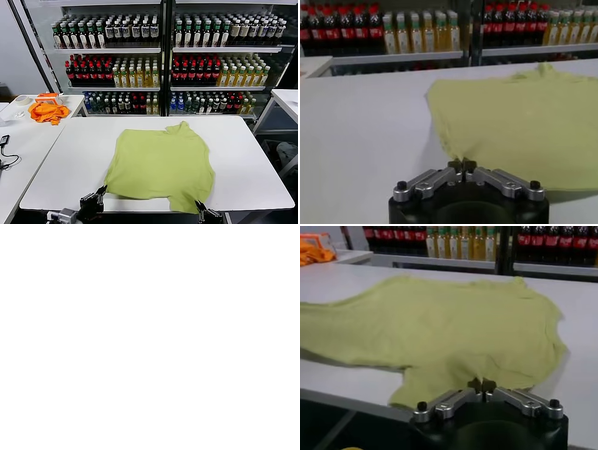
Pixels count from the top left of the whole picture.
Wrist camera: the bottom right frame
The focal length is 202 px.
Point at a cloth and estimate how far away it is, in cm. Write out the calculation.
Position in the image: (449, 323)
Edge pixels: (323, 356), (561, 314)
Size in the image = sqrt((561 - 323)**2 + (356 - 314)**2) = 242 px
Actual size ~ 46.8 cm
Depth = focal length * actual size / size in the image = 202 * 46.8 / 242 = 39.1 cm
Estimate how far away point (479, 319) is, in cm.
42.4
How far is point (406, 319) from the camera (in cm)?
41.1
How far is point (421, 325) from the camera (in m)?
0.40
